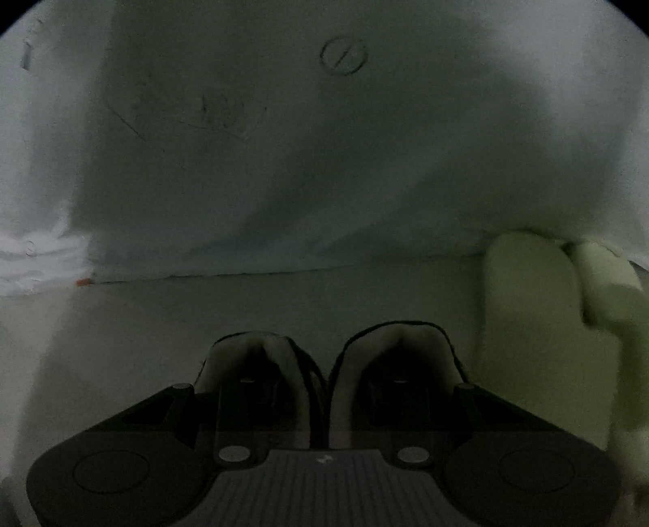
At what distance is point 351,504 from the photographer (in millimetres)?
43

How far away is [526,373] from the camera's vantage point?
17.9 centimetres

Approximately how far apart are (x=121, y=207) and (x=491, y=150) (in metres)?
0.267

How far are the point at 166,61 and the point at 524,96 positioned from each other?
7.24 inches

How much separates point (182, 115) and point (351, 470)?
0.181 m

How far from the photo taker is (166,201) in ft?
0.631

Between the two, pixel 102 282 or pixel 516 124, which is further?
pixel 102 282

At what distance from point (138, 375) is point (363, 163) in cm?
26.0

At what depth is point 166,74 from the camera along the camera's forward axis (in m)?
0.116

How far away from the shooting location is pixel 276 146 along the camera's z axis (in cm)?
15.3

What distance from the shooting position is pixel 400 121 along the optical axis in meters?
0.132

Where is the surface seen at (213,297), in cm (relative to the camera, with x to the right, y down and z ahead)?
(-11.0, 1.5, 27.4)

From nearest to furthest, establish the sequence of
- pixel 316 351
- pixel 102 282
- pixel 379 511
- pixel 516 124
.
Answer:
1. pixel 379 511
2. pixel 516 124
3. pixel 316 351
4. pixel 102 282

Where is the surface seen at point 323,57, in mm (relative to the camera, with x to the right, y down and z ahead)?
(-2, -103, 110)

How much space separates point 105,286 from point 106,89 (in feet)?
0.904

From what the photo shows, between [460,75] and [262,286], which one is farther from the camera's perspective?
[262,286]

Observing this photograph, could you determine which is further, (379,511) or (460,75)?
(460,75)

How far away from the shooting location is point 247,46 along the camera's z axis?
0.351 ft

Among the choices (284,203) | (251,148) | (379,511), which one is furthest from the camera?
(284,203)

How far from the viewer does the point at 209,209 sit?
196 millimetres

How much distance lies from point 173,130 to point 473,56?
16.6cm

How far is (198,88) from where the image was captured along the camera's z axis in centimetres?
12.5

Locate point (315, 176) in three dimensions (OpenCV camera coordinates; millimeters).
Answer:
(-7, -62, 168)
